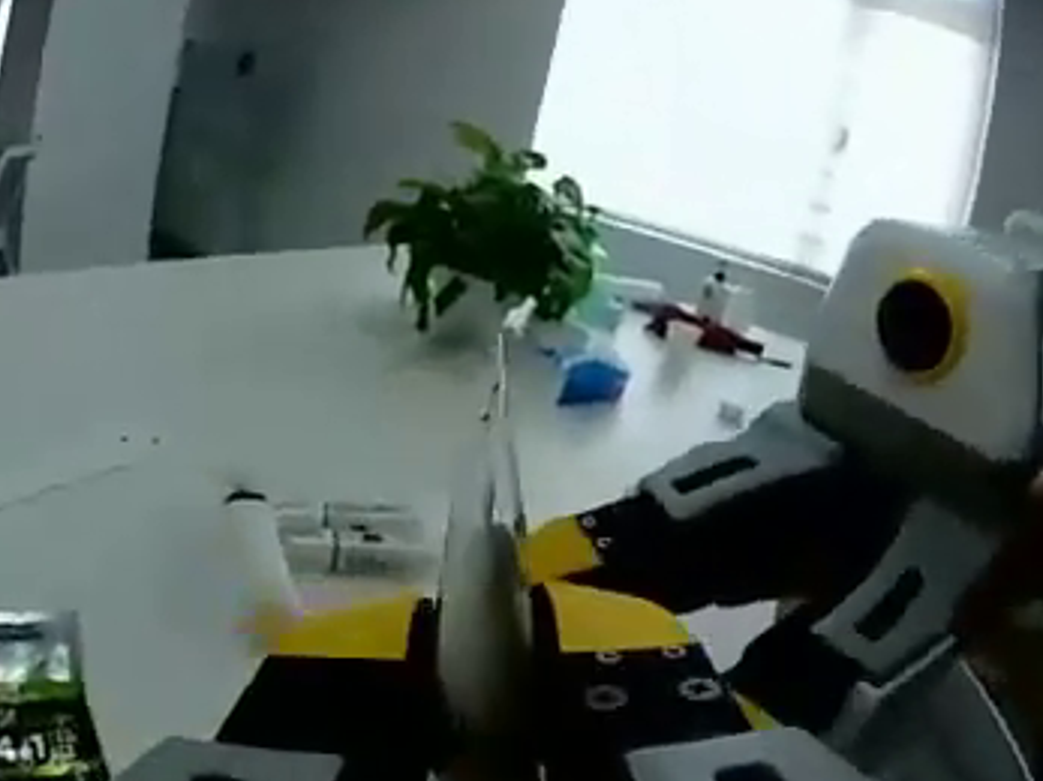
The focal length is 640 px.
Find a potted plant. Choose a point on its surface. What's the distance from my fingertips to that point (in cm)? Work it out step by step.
Where the fingertips would meet: at (472, 543), depth ≈ 12.4 cm
Potted plant: at (503, 238), depth ≈ 100.8 cm
Ahead = object depth - fingertip depth = 100.8 - 12.4 = 88.4 cm
Right of the fingertips ≈ 3.2 cm
Down from the fingertips ≈ -14.4 cm
Total distance = √(ahead² + right² + down²) = √(88.4² + 3.2² + (-14.4)²) = 89.6 cm
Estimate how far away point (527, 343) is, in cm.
114.4
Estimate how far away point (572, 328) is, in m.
1.132
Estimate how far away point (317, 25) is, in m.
3.049
